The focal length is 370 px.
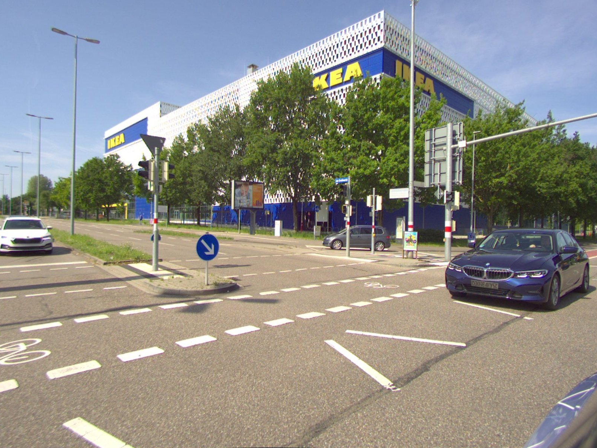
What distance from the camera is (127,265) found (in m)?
11.6

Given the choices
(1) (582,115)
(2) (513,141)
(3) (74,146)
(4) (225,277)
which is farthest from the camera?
(2) (513,141)

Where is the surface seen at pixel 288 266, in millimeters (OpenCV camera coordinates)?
(-363, 1387, 12801)

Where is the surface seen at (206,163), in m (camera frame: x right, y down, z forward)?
(-12.62, -7.99, 49.85)

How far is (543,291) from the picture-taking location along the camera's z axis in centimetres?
661

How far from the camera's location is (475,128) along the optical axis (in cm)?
3729

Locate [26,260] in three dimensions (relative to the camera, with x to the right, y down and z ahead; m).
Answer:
(-9.40, 1.22, 12.17)

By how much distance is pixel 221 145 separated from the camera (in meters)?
48.8

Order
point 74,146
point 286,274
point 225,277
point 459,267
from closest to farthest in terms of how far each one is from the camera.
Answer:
point 459,267 → point 225,277 → point 286,274 → point 74,146

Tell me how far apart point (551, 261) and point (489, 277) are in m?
1.06

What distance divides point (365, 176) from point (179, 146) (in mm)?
39847

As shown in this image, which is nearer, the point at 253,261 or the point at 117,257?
the point at 117,257

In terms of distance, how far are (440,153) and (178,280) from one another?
48.9ft

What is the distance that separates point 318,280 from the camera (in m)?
10.0

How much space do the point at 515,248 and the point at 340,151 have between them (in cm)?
2929

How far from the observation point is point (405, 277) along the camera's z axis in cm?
1092

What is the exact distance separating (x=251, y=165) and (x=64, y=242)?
2617 cm

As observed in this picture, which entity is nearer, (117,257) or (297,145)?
(117,257)

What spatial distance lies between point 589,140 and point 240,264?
7404 cm

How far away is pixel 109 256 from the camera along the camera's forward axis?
12.4m

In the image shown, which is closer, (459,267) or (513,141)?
(459,267)

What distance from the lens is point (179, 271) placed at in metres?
10.6

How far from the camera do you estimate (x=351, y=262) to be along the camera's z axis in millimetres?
14331
